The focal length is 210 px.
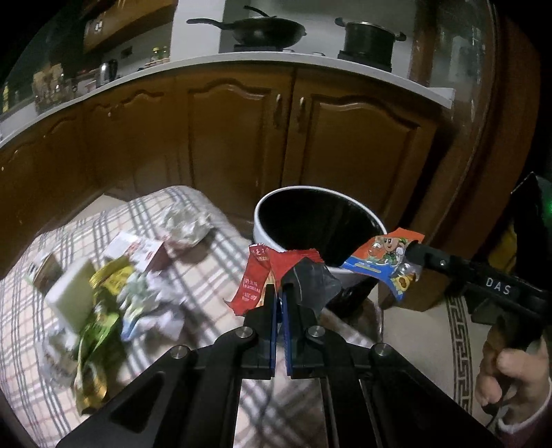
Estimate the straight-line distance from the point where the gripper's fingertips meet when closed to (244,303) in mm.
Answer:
23

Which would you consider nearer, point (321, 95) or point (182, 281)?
point (182, 281)

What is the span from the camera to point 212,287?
0.767ft

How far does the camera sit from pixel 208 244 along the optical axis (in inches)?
11.05

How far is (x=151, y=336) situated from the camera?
0.589 feet

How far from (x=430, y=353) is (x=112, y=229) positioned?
46.59 inches

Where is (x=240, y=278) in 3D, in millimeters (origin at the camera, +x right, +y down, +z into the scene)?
(-41, 50, 235)

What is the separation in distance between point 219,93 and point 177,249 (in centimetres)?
57.7

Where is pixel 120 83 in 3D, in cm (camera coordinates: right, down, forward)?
(-73.7, -71.0, 62.8)

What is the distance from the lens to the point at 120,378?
13.8cm

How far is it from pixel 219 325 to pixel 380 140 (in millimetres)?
613

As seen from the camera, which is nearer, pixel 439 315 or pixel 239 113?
pixel 239 113

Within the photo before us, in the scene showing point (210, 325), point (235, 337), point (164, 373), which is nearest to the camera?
point (164, 373)

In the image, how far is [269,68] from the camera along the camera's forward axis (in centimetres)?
49.5

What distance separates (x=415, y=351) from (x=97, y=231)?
1.133 metres

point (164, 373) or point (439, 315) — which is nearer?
point (164, 373)

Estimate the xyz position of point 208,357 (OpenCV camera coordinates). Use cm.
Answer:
(-2.4, 4.3, 6.5)

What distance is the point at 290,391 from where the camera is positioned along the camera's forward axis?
0.158 m

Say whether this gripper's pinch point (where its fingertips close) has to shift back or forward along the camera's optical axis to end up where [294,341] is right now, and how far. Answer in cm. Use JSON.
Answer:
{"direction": "back", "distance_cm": 5.3}

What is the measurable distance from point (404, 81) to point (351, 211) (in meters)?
0.386

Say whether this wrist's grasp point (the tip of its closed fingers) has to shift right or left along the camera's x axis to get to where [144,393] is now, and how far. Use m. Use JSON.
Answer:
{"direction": "left", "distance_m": 0.043}

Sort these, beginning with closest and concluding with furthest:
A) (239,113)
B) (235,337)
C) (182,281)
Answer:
(235,337) → (182,281) → (239,113)

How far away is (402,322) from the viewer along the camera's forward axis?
81.7 cm

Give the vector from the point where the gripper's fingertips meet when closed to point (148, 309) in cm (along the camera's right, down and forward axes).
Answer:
(-11.9, 3.5, 3.7)

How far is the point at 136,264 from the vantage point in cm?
21.8

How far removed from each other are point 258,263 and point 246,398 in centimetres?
12.8

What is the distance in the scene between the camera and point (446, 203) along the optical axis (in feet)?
1.712
